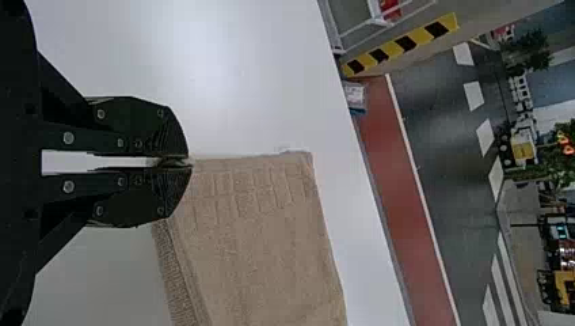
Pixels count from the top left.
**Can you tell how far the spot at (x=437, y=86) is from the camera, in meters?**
Approximately 4.224m.

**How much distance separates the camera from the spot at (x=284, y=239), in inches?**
Roughly 14.6in.

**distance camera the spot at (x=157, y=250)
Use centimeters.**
It's about 26.4cm away.

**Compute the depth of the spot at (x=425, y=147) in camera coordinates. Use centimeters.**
It's about 331.8cm away.

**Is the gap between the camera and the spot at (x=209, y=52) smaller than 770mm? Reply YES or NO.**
YES

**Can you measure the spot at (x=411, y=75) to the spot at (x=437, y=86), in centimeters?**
It's about 102.4cm.

